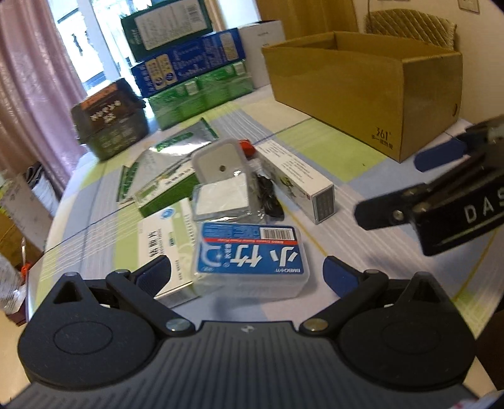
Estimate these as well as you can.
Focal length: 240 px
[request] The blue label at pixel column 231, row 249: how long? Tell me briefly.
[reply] around 7.4 centimeters
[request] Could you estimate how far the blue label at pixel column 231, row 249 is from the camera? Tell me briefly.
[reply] Around 16.7 centimeters.
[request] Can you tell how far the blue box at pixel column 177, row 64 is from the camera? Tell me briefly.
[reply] The blue box at pixel column 177, row 64 sits about 47.8 centimeters away.
